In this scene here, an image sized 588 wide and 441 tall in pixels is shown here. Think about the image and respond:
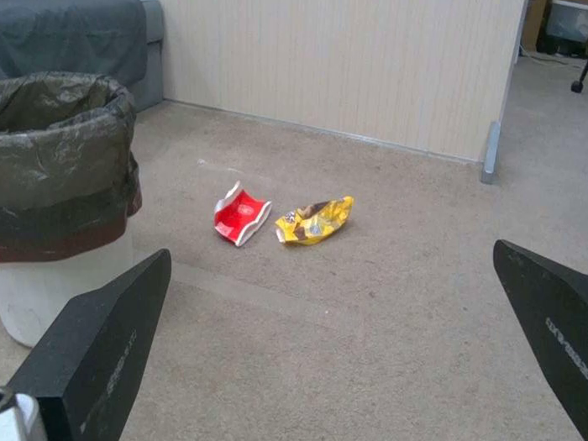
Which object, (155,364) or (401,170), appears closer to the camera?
(155,364)

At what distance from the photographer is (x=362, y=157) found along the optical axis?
1.367 meters

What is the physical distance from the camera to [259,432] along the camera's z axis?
1.794 ft

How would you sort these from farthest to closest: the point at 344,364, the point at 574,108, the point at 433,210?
the point at 574,108 > the point at 433,210 > the point at 344,364

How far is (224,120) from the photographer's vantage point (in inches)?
62.05

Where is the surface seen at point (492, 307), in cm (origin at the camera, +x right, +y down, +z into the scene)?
(39.1, 12.9, 78.7)

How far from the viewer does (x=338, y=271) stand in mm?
852

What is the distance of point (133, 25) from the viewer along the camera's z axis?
1.449m

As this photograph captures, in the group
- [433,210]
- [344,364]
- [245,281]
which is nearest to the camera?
[344,364]

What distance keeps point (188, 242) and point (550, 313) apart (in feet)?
2.800

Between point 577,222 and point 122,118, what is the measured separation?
115.4 cm

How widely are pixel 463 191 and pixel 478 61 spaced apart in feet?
1.107

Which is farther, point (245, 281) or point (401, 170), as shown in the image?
point (401, 170)

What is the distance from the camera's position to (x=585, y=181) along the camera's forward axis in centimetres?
133.5

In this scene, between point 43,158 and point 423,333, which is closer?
point 43,158

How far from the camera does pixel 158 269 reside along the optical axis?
0.406ft

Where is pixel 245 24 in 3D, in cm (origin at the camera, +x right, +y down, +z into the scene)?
(-17.7, -53.9, 153.3)

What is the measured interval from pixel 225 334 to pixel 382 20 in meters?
1.019

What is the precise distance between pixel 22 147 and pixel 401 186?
95.9cm

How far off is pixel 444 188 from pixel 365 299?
0.560 m

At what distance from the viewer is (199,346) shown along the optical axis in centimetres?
66.2

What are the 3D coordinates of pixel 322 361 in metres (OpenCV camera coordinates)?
(0.047, 0.173, 0.655)

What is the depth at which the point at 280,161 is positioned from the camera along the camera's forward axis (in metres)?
1.301
